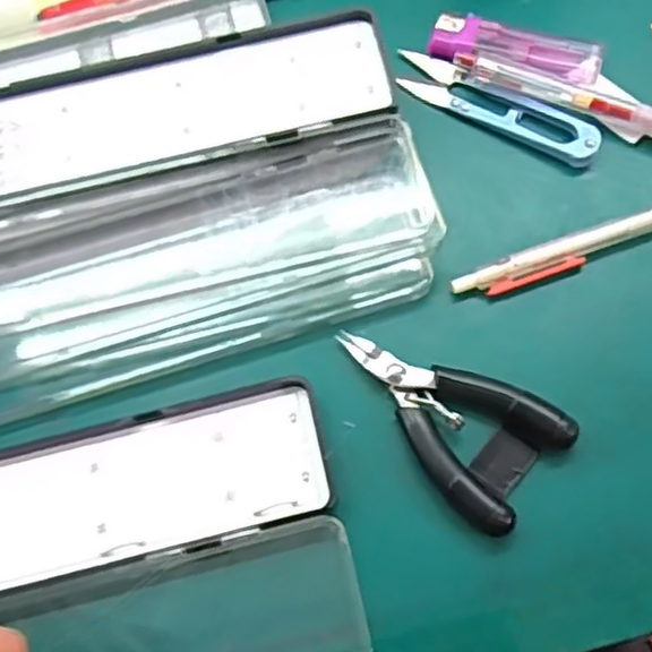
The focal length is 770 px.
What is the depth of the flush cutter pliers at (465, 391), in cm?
29.8
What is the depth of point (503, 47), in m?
0.350
